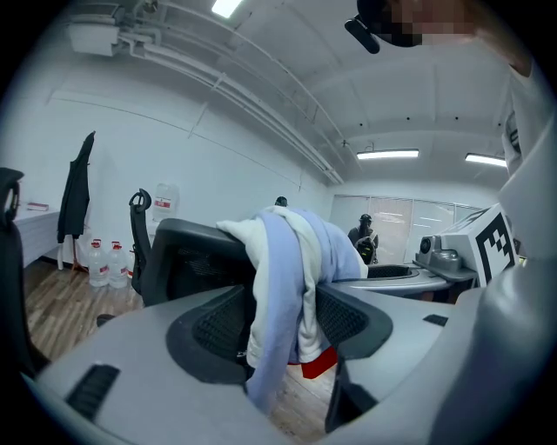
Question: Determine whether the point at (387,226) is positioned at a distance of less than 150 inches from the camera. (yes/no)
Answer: Yes

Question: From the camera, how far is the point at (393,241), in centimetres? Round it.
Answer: It's roughly 244 centimetres from the lens.

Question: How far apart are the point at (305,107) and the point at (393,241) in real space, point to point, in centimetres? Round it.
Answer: Estimated: 349 centimetres.

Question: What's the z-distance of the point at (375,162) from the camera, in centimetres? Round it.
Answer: Depth: 289 centimetres.

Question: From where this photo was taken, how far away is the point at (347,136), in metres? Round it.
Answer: Its depth is about 2.50 metres.

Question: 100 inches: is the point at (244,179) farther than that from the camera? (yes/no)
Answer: No

